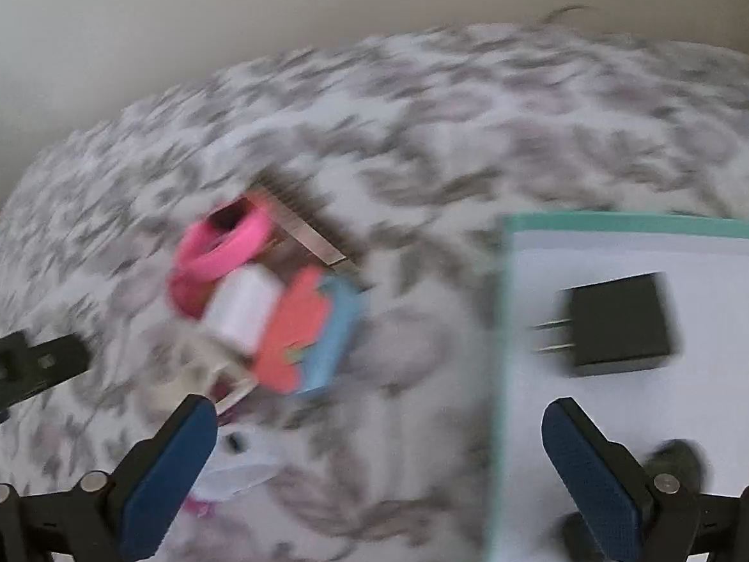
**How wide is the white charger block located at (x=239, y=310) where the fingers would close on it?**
Probably around 0.034 meters.

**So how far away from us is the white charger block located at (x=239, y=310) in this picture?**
Roughly 0.195 meters from the viewpoint.

